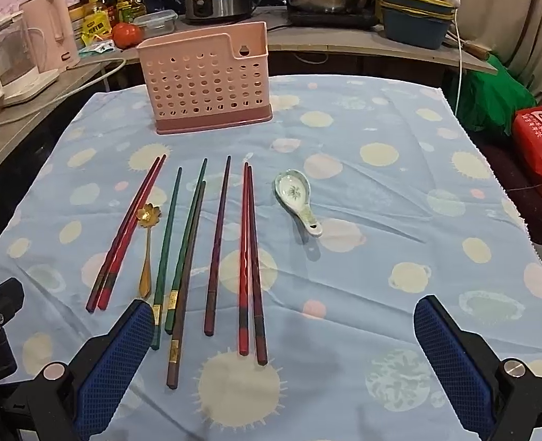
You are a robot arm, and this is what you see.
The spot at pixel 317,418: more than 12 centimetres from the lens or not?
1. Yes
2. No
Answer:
1
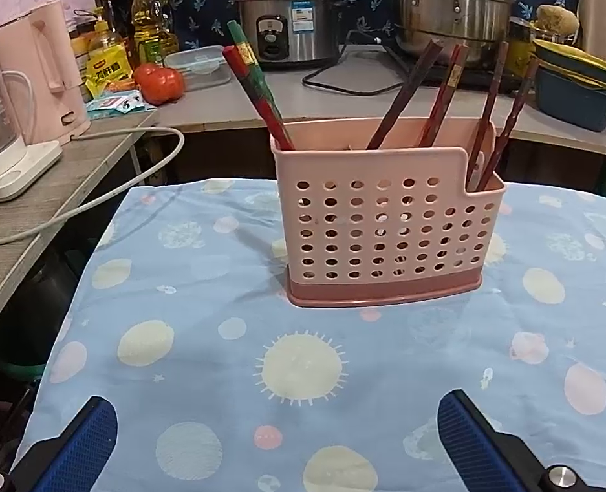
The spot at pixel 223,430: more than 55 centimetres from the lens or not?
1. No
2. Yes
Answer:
1
